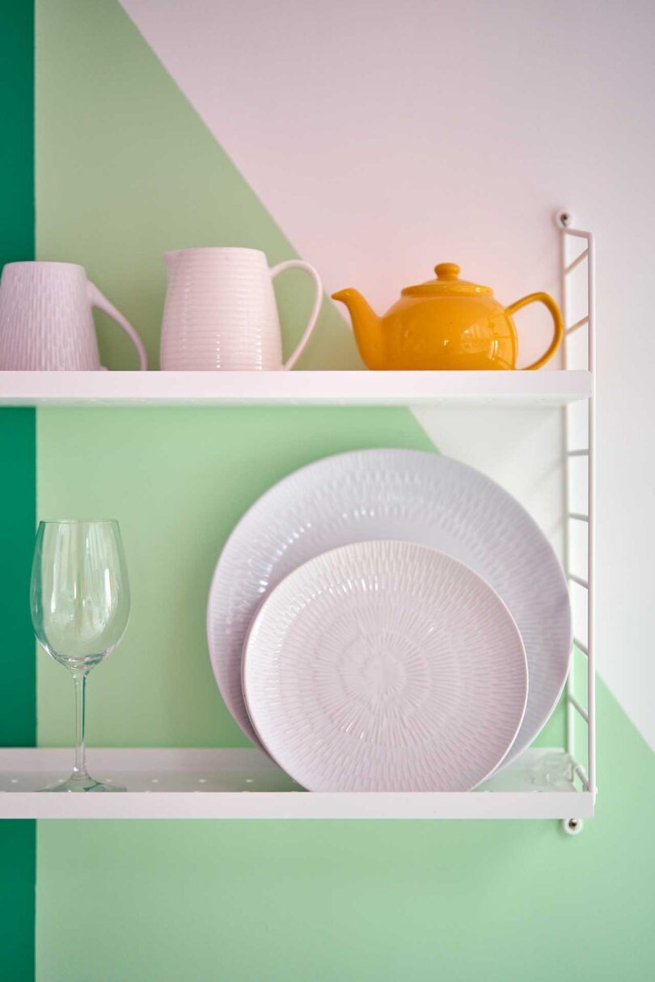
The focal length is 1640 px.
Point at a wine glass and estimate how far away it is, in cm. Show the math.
Position in the image: (79, 612)
Edges: (76, 520), (82, 790)
Apparent size = sqrt((82 - 76)**2 + (790 - 520)**2) = 270 px
True size ~ 21.3 cm
Depth = focal length * true size / apparent size = 1640 * 21.3 / 270 = 129.4 cm
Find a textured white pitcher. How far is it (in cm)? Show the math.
Position in the image: (226, 310)
Edges: (165, 312), (320, 306)
Apparent size = sqrt((320 - 165)**2 + (312 - 306)**2) = 155 px
True size ~ 12.3 cm
Depth = focal length * true size / apparent size = 1640 * 12.3 / 155 = 130.1 cm
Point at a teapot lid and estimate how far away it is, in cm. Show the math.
Position in the image: (445, 284)
Edges: (401, 291), (490, 287)
Apparent size = sqrt((490 - 401)**2 + (291 - 287)**2) = 89 px
True size ~ 7.1 cm
Depth = focal length * true size / apparent size = 1640 * 7.1 / 89 = 130.8 cm
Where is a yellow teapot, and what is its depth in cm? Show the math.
Position in the image: (444, 325)
Edges: (353, 325), (562, 327)
Apparent size = sqrt((562 - 353)**2 + (327 - 325)**2) = 209 px
True size ~ 16.4 cm
Depth = focal length * true size / apparent size = 1640 * 16.4 / 209 = 128.7 cm
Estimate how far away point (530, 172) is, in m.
1.423
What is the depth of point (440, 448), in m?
1.434
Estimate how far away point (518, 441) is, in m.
1.433
